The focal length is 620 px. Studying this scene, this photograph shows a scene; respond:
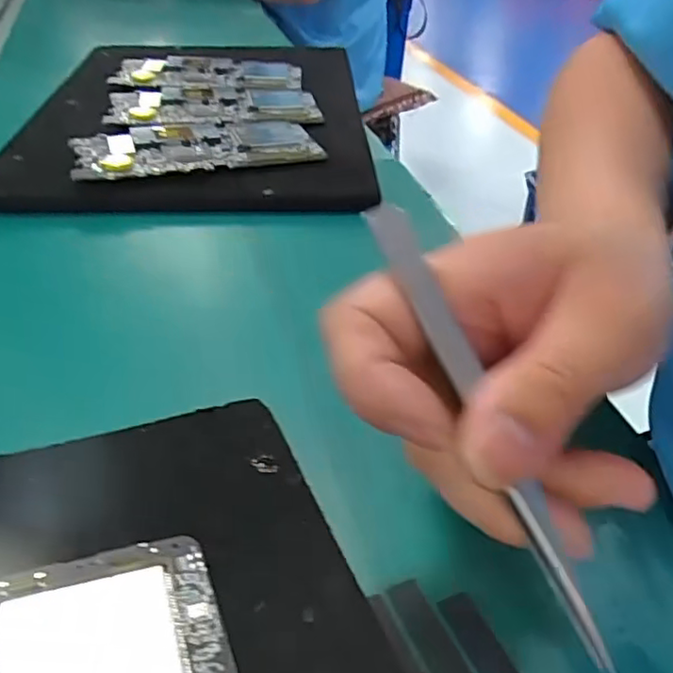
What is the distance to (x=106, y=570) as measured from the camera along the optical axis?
172mm

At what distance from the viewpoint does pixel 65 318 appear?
349 millimetres

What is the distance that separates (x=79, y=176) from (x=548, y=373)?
32.2 centimetres

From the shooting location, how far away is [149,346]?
356mm

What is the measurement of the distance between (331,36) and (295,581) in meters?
1.118

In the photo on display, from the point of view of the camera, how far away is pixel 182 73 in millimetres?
541

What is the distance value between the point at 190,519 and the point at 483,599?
3.71 inches

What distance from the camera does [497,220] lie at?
2.467 metres

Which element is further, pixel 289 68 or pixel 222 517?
pixel 289 68

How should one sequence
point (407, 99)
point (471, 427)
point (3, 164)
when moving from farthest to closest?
1. point (407, 99)
2. point (3, 164)
3. point (471, 427)

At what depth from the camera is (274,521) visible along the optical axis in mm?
200

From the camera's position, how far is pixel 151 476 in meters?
0.209

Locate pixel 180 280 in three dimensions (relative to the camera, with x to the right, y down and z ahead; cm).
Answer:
(-9.0, -3.2, 36.2)

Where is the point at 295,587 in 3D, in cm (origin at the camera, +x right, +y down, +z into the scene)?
(-1.2, 7.4, 18.2)

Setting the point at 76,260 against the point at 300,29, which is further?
the point at 300,29

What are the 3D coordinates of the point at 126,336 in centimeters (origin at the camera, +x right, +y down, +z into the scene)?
(-11.9, 0.0, 35.4)

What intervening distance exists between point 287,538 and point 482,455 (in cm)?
8.2

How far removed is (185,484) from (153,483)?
1.1cm

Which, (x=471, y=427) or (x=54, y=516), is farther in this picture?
(x=54, y=516)

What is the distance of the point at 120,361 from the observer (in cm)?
35.3

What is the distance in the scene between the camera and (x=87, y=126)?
0.510m

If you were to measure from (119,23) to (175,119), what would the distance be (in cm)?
62.2

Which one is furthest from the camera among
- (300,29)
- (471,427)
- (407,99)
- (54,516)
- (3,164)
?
(407,99)
